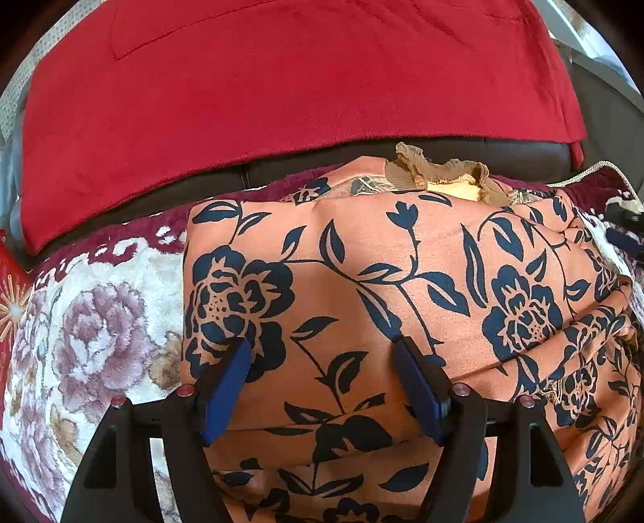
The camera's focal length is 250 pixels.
Q: How long would a straight line from the surface at (124, 299) to the red cloth at (282, 81) be, in cm?
A: I get 31.4 cm.
Q: The surface at (488, 380) is how far from the camera, in cm?
A: It's roughly 10.9 cm from the lens.
Q: How far back from the surface at (124, 299) is the red cloth at (282, 81) along the optical axis, in cm?
A: My estimate is 5.4 cm.
Q: Could you estimate how far the surface at (264, 393) is from the camera, in cm?
A: Depth: 11.8 cm.
Q: What's the 3D distance the surface at (328, 402) to the surface at (264, 393), in cm?
A: roughly 3.4 cm
